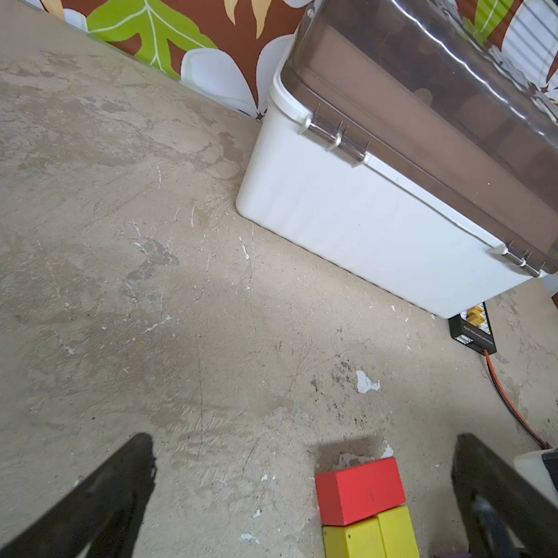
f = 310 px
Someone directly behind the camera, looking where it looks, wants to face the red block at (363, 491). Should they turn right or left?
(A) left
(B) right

(B)

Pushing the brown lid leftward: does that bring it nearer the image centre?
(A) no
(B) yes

(B)

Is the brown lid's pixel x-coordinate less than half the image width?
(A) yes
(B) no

(B)

